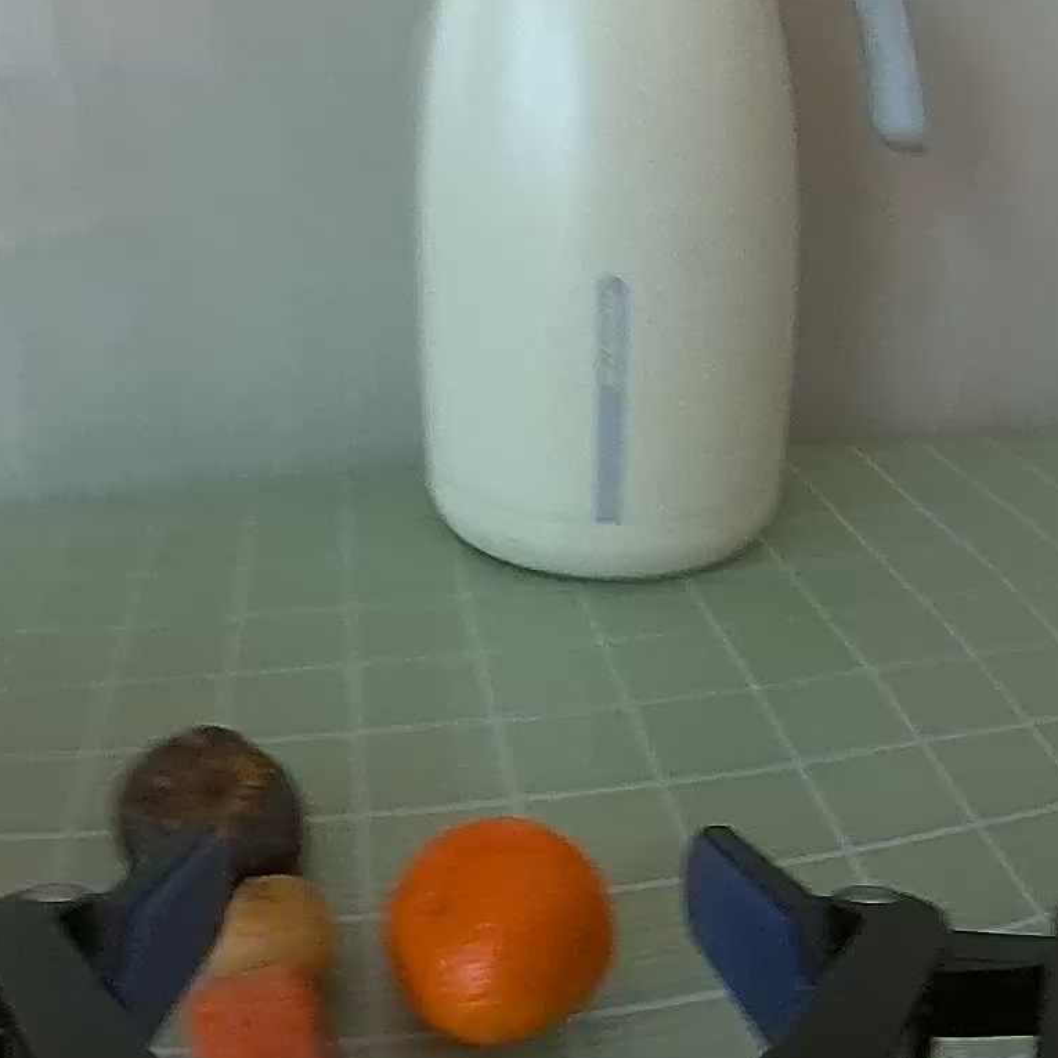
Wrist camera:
Planning a pinch grasp: is the round orange tangerine narrower than the 2 inches finger gap? Yes or no?
Answer: Yes.
Along the viewing direction, how far away is the dark brown fruit?
Answer: Roughly 8 inches.
Which lies at the greater depth: the green grid-lined mat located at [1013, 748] or the round orange tangerine?
Answer: The green grid-lined mat.
